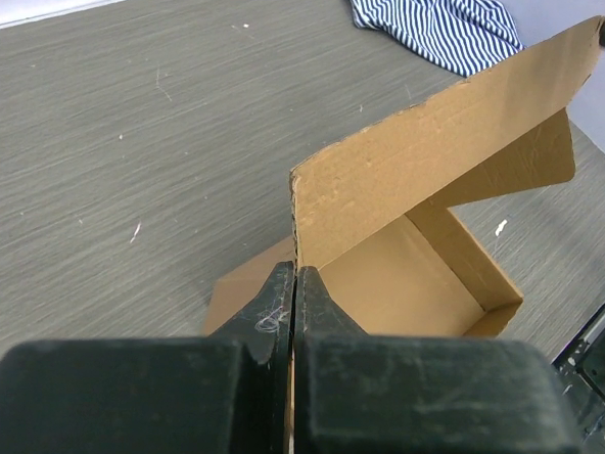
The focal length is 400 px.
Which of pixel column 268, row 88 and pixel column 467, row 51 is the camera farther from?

pixel column 467, row 51

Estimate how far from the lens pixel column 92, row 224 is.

about 16.0 in

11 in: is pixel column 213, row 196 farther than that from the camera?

yes

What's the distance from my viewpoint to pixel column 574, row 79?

about 10.7 in

